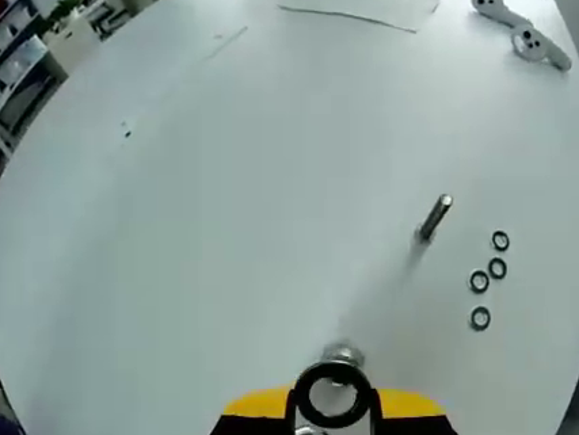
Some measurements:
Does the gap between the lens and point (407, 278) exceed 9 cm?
yep
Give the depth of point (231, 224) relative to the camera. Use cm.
approximately 24.9 cm
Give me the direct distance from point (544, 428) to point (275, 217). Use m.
approximately 0.311 m
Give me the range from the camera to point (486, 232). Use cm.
approximately 20.3 cm
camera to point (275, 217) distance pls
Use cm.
approximately 24.3 cm
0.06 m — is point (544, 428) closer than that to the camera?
nope
